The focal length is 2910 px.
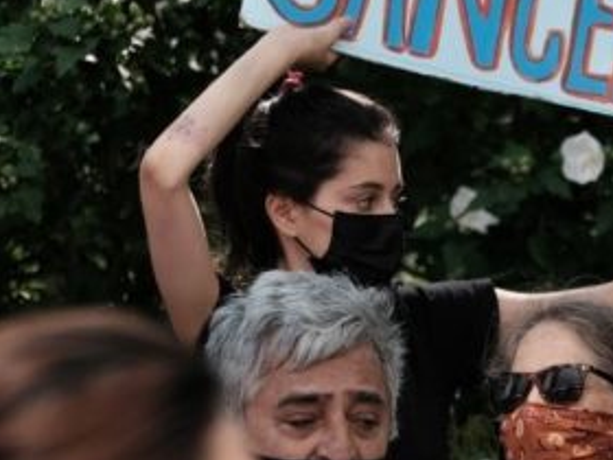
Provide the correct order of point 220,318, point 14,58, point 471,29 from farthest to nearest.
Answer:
1. point 14,58
2. point 471,29
3. point 220,318

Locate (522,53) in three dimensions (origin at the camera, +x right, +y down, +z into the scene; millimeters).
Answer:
(428, -350, 5766)

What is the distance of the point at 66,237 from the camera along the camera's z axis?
7.22 meters

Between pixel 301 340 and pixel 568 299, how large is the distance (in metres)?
0.98

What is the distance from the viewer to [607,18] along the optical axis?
226 inches

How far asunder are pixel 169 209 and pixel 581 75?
1.04 metres

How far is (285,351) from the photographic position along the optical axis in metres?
4.41

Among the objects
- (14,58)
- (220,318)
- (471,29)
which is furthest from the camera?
(14,58)

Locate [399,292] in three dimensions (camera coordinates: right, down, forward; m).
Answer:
(0.17, 0.11, 5.19)

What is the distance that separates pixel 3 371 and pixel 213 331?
2405mm

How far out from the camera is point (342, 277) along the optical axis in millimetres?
4756

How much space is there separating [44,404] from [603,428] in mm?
3070

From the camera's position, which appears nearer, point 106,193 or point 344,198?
point 344,198

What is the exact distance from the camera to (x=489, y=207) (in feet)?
22.8

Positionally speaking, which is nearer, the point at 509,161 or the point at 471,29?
the point at 471,29

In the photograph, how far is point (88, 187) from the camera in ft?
23.8

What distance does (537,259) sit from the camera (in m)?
7.01

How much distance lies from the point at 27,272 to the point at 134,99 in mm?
534

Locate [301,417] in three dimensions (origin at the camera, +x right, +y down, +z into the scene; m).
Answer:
(-0.01, 0.28, 4.40)

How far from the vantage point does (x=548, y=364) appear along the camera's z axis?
508cm

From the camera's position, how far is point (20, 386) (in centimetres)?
213

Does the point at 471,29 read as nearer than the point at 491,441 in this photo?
Yes

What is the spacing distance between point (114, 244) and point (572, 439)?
2.41 meters
